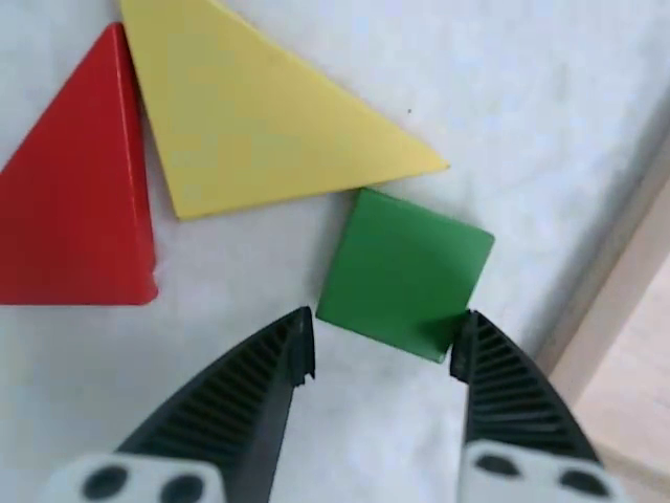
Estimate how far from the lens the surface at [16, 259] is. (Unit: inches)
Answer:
5.2
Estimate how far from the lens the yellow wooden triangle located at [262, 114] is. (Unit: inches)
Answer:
4.7
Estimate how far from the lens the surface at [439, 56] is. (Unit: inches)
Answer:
4.7
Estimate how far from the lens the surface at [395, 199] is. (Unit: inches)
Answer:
4.8
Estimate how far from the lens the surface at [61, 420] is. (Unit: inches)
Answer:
5.9
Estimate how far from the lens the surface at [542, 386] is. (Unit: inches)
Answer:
3.8
